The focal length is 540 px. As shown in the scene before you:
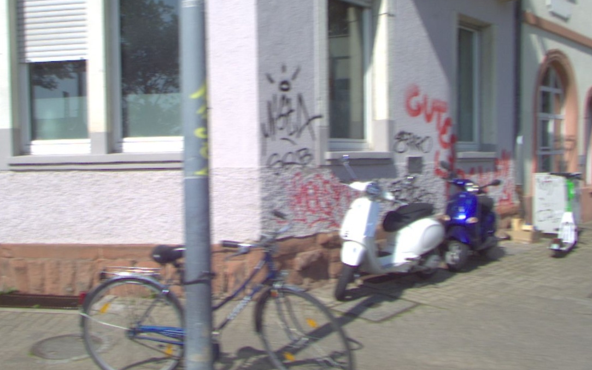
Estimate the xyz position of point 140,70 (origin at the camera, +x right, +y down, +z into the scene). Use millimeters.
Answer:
(-3942, -2803, 13193)

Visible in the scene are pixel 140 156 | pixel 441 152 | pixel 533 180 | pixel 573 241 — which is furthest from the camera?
pixel 533 180

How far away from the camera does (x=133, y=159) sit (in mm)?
5316

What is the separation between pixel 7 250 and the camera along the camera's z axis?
5.42 meters

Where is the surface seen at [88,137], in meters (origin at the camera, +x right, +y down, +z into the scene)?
(-2.27, -0.50, 5.59)

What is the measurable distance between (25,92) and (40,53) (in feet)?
1.46

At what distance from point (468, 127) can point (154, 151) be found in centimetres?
607

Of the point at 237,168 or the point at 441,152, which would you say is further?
the point at 441,152

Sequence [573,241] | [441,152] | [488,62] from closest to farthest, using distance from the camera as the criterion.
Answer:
[441,152], [573,241], [488,62]

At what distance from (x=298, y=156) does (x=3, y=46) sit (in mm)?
3370

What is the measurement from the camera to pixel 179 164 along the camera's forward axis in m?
5.33

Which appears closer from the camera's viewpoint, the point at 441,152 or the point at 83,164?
the point at 83,164

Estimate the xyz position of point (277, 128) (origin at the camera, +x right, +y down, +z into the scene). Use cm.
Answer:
(-20, -55, 550)

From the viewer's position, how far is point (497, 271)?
23.8 feet

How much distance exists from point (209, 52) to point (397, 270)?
3575 mm

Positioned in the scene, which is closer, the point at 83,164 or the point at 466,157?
the point at 83,164

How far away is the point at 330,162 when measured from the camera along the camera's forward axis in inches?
243

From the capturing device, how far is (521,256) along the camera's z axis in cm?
852

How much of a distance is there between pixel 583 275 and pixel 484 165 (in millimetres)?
2387

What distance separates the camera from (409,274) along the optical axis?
596cm

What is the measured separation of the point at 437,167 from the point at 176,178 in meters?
4.12

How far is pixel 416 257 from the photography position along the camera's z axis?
602 centimetres

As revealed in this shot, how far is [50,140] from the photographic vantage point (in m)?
5.63
